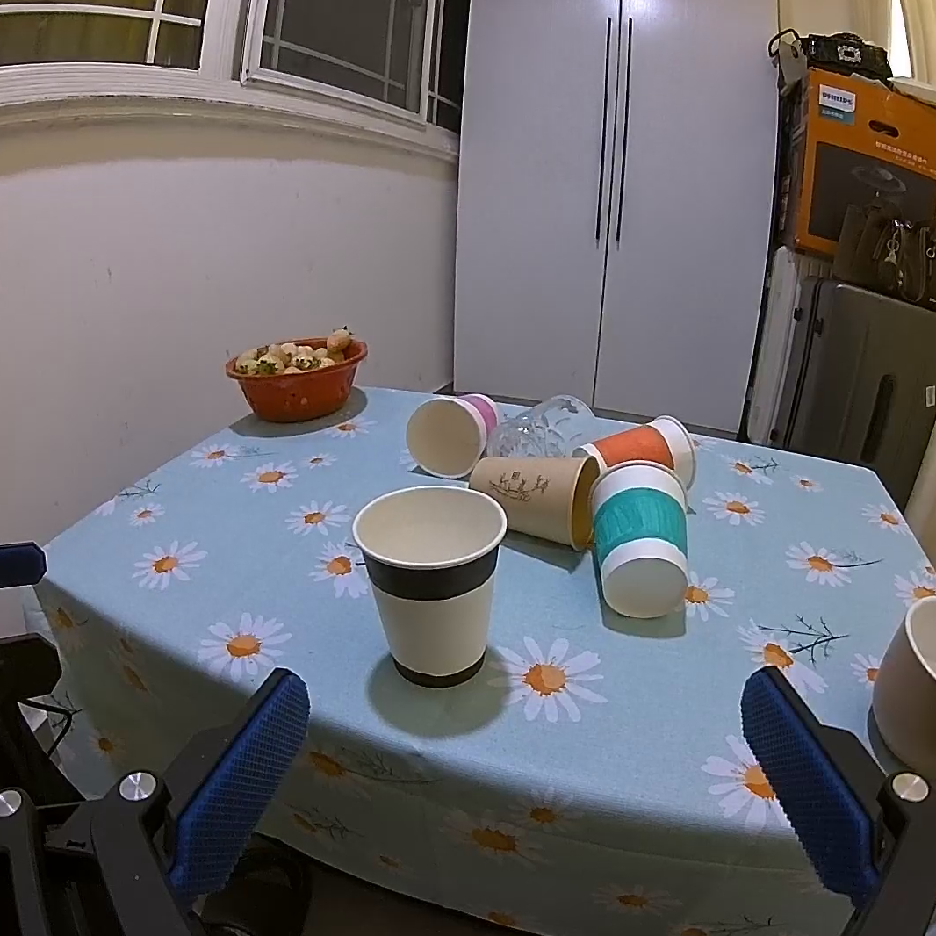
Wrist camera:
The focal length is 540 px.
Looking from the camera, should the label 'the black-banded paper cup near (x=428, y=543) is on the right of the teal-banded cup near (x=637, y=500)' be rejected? Yes.
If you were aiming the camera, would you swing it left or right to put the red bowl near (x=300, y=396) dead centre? Left.
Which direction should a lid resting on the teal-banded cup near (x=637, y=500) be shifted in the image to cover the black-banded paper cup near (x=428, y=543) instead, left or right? Left.
